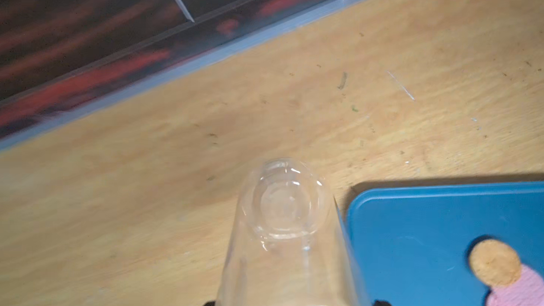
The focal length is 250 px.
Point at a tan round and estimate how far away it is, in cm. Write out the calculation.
Location: (495, 262)
Opposite edges: (479, 279), (511, 247)
Apparent size = sqrt((511 - 479)**2 + (279 - 247)**2) = 45 px
Actual size ~ 4.4 cm
Distance from the camera = focal length * actual size / apparent size = 250 * 4.4 / 45 = 24.4 cm
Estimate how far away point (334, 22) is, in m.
0.354
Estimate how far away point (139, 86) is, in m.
0.374
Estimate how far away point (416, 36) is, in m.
0.330
